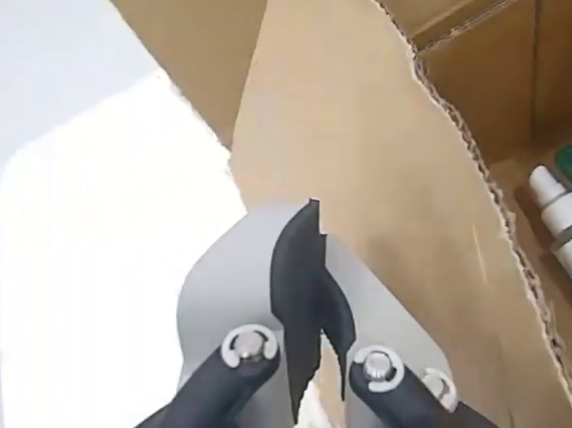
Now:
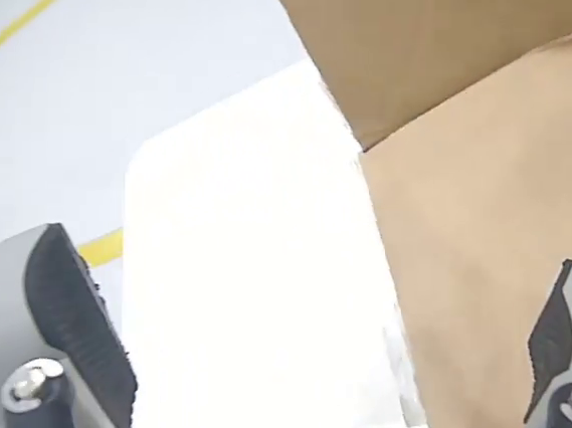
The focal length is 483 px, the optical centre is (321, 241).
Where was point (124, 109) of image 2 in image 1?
[11, 114]
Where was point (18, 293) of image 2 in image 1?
moved
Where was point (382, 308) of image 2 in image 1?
hidden
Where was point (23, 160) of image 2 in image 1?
out of view
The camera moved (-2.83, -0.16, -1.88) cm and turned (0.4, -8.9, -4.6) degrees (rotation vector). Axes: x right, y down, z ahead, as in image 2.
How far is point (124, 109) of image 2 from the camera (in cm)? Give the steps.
Same point in image 1: (11, 114)
Lens distortion: too large to triangulate
Depth by eye ≈ 167.6 cm
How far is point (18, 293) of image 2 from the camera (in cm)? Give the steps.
Same point in image 1: it moved, so can't triangulate
Depth by eye ≈ 8.4 cm
